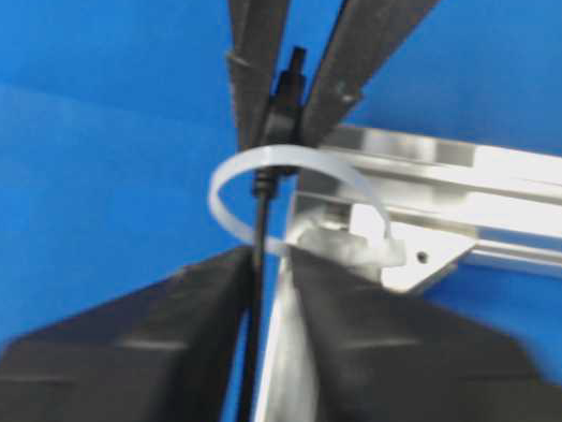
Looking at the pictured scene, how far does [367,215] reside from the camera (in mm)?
197

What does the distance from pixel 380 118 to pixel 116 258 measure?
4.27 inches

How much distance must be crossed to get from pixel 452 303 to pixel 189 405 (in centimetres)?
15.6

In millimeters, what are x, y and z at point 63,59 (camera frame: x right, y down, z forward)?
(-83, -58, 266)

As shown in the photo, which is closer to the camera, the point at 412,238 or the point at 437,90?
the point at 412,238

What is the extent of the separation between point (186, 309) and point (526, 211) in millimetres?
143

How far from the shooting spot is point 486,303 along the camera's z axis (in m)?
0.22

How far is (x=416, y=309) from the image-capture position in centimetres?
8.3

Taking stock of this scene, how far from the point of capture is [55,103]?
255mm

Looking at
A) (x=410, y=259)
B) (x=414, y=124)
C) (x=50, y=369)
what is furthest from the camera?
(x=414, y=124)

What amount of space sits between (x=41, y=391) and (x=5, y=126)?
20.6 centimetres

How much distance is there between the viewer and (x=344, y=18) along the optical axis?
0.13 metres

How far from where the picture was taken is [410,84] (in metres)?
0.27

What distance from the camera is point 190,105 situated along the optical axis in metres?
0.26

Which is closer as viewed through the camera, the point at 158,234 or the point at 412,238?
the point at 412,238

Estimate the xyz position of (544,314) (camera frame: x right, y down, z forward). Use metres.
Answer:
(0.083, 0.032, 0.219)

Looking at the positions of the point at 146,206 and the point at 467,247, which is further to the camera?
the point at 146,206

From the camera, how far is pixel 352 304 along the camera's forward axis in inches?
3.65

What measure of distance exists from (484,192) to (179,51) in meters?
0.13

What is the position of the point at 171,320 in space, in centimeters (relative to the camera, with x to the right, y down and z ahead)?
(-1.3, 1.3, 8.3)

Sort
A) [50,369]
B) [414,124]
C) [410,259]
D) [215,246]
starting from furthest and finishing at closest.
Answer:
1. [414,124]
2. [215,246]
3. [410,259]
4. [50,369]

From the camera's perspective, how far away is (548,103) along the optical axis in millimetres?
269

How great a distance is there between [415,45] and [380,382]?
0.23 m
